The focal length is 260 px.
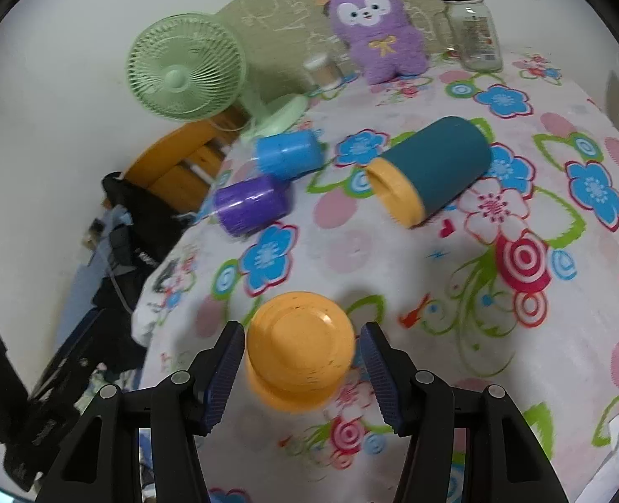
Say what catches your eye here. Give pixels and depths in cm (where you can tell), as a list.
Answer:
- orange cup [300,348]
- flowered tablecloth [429,269]: 18.4 cm

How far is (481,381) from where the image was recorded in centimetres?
12.3

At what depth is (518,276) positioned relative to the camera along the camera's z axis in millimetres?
141

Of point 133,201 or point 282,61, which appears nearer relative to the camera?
point 282,61

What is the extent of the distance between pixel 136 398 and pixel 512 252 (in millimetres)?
236

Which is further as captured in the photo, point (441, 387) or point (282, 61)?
point (282, 61)

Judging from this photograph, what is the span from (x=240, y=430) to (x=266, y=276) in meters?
0.16

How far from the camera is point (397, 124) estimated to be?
0.948ft

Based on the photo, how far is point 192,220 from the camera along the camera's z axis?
95.1 centimetres

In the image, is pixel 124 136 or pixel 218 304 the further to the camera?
pixel 124 136

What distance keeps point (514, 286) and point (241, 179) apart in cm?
42.2

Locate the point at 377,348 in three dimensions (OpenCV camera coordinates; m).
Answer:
(0.026, 0.036, 0.089)

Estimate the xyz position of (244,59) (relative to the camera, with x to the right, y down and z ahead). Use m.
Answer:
(-0.099, -0.305, 0.314)

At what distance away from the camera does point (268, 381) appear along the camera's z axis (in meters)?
0.11

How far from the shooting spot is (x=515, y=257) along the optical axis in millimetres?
148

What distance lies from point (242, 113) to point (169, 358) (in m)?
0.58

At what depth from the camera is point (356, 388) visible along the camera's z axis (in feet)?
0.55

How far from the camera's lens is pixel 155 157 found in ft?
2.25
